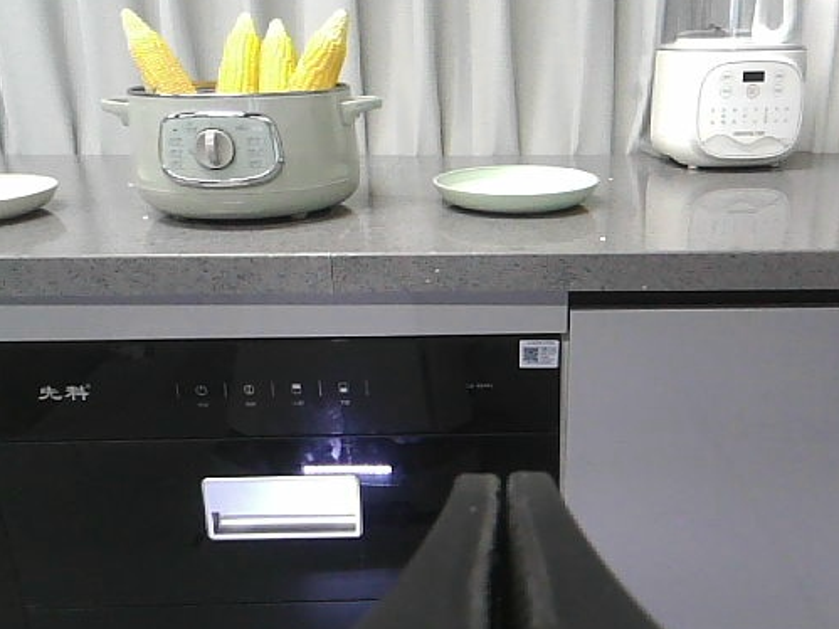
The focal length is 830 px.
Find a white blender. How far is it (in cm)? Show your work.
Position in the image: (728, 83)
Edges: (656, 58), (804, 58)
Size in the image = 804 - 656 = 148 px
Actual size ≈ 20.6 cm
Depth = focal length * actual size / size in the image = 830 * 20.6 / 148 = 115.5 cm
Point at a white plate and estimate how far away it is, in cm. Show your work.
Position in the image: (469, 194)
Edges: (439, 189), (592, 189)
Size in the image = 592 - 439 = 153 px
Actual size ≈ 17.5 cm
Depth = focal length * actual size / size in the image = 830 * 17.5 / 153 = 94.9 cm
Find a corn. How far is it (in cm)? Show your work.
Position in the image: (316, 71)
Edges: (310, 90), (342, 10)
Size in the image = sqrt((342 - 310)^2 + (90 - 10)^2) = 86 px
Actual size ≈ 9.2 cm
Depth = focal length * actual size / size in the image = 830 * 9.2 / 86 = 88.8 cm
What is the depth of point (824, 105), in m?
1.369
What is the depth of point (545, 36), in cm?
135.3
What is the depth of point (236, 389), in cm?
85.0
